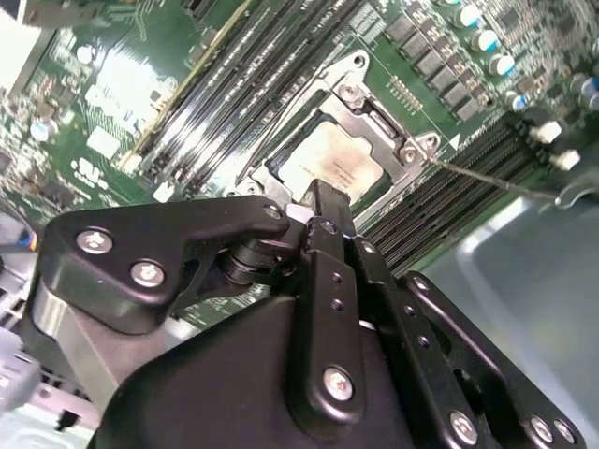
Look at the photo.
1. please estimate depth for the point at 166,354
Round it. Spell it out.
six centimetres
2. So how far away from us is the cpu at 328,164 in this picture? Round it. Spell it out.
nineteen centimetres
3. How far does the point at 265,178 lie from the point of view of this shot? Round it. Spell it out.
nineteen centimetres
4. The point at 195,164 is it farther from camera than the point at 423,396? (yes/no)
yes
5. Okay, the point at 279,346 versus the point at 359,223: which one's closer to the camera?
the point at 279,346
6. Let me know whether the point at 17,368 is farther from the camera than 10 centimetres. (yes/no)
yes
7. Q: distance between the cpu at 328,164 and the point at 166,354? Round it. Spell it out.
fourteen centimetres
8. Roughly how far is the point at 17,368 from the point at 423,396 in the actual scene? Round it. Spell it out.
twenty-five centimetres
